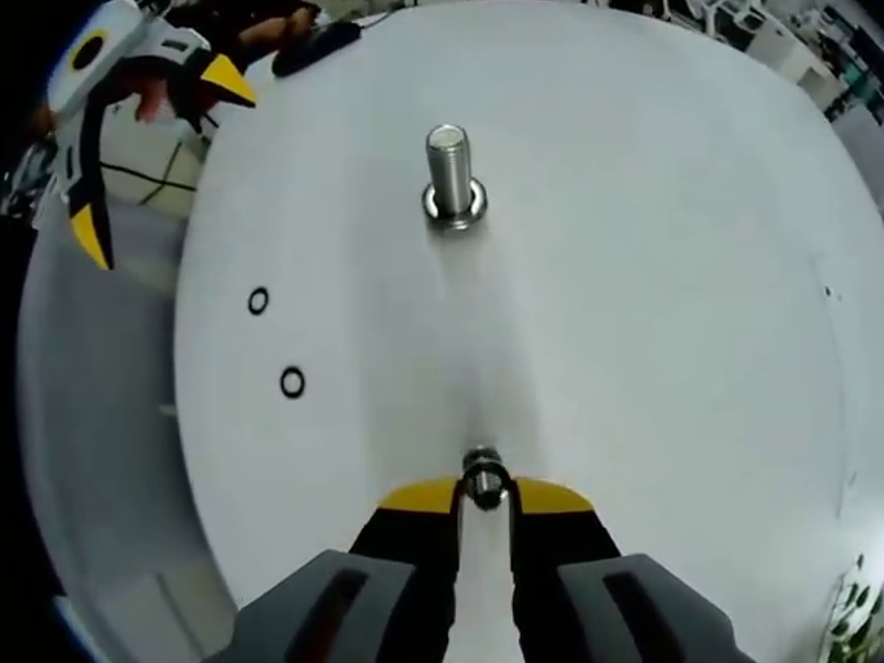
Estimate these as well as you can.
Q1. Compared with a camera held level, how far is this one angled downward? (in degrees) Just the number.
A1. 77

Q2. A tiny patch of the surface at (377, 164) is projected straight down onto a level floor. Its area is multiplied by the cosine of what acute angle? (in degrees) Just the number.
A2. 0

